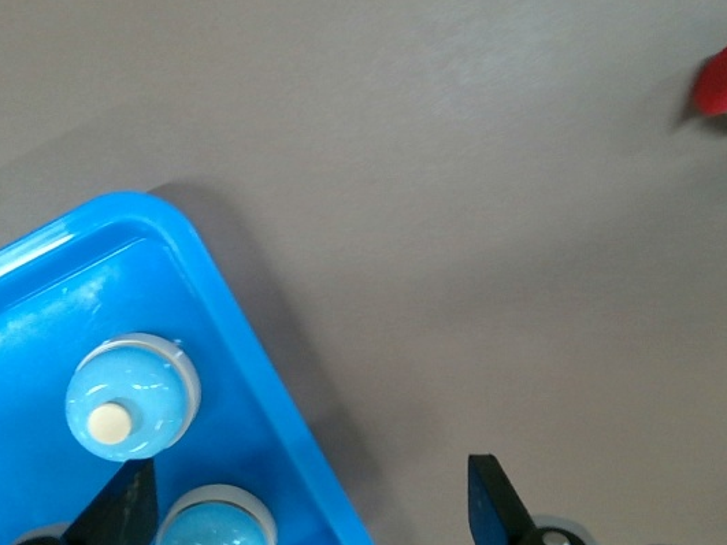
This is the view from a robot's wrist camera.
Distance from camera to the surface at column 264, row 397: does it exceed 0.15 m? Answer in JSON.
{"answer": true}

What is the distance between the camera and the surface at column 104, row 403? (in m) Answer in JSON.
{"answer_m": 0.237}

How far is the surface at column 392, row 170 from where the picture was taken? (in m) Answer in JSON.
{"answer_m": 0.275}

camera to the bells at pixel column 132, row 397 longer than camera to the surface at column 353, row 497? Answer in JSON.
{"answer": false}

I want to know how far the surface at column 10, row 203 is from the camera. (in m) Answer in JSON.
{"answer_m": 0.265}

